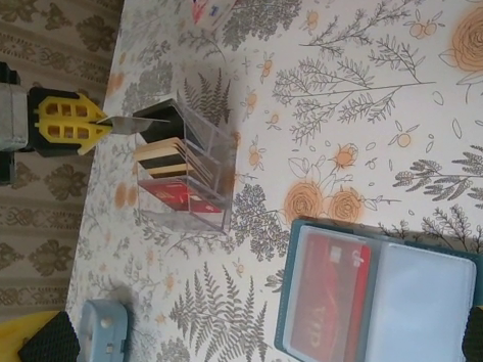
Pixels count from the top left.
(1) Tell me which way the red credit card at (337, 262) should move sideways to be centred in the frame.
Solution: left
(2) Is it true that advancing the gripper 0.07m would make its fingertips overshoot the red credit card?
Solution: No
